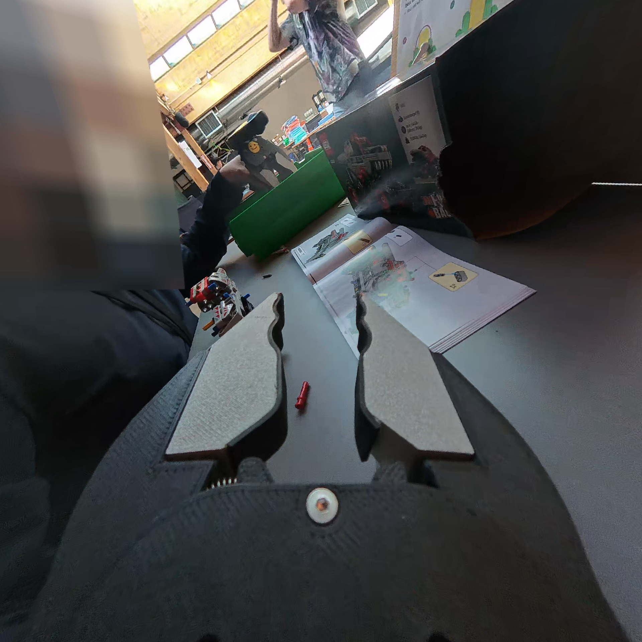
farther from viewpoint the point at [509, 12] vs the point at [400, 204]	point at [400, 204]
the point at [426, 355] vs the point at [513, 409] closest	point at [426, 355]
the point at [87, 456] depth (cm)	29
distance from camera to the point at [555, 424] (cm)	13
